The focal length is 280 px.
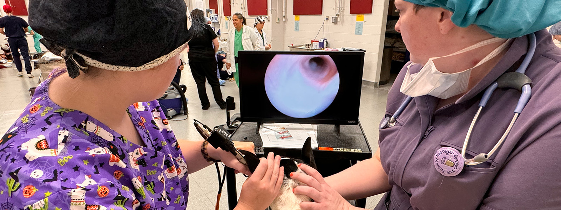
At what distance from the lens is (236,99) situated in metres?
5.00

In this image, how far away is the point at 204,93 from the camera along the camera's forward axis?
4387 mm

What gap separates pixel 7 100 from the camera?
186 inches

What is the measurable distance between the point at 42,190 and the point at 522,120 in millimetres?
1065

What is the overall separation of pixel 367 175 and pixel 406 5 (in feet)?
2.28

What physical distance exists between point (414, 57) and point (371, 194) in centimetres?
62

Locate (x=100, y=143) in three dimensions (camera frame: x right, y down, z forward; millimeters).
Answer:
(-460, 98, 713)

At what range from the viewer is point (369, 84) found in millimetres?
5840

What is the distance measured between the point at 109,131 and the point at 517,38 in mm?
1113

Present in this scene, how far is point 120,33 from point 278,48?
746cm

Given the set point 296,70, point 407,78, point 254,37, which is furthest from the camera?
point 254,37

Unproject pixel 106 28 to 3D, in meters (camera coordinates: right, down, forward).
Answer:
(-0.36, -0.16, 0.58)

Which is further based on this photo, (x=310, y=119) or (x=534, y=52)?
(x=310, y=119)

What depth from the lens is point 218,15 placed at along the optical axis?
1023 cm

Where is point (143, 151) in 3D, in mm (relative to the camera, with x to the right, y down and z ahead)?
(-418, 140, 850)

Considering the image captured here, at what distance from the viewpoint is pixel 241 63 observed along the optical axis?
149 cm

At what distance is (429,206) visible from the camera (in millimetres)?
829

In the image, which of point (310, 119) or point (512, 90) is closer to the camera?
point (512, 90)

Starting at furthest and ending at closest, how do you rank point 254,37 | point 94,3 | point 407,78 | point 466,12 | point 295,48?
point 295,48 > point 254,37 > point 407,78 > point 466,12 > point 94,3

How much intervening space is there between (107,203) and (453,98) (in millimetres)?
1024

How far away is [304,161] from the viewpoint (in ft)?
3.88

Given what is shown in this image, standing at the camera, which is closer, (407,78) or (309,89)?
(407,78)

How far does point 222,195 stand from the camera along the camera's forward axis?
7.89 feet
